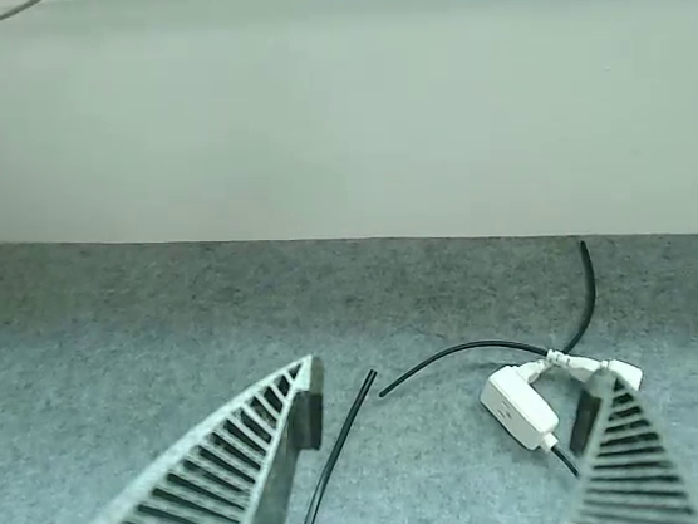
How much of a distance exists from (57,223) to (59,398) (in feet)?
0.664

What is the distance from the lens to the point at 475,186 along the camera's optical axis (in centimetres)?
46.2

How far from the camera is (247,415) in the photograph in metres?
0.104

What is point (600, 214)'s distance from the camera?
0.468 meters

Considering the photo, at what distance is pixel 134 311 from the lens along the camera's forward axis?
48.4 cm

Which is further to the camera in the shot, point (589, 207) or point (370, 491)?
point (589, 207)

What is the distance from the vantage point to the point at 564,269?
1.499 ft

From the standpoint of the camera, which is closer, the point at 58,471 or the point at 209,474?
the point at 209,474

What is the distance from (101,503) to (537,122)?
398mm

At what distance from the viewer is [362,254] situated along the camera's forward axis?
494 millimetres

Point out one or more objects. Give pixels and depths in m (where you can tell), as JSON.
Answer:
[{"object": "loose black wire", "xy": [334, 454]}, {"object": "white connector", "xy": [519, 406], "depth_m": 0.357}]

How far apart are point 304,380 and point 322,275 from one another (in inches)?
14.44

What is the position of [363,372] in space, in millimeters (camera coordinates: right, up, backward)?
(11, -82, -418)

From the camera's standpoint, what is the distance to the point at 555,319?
16.84 inches

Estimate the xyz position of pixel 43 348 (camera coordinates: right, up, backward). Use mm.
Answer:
(-248, -70, -469)

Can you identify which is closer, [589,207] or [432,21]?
[432,21]

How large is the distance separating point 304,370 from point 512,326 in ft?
1.105

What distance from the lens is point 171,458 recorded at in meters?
0.090
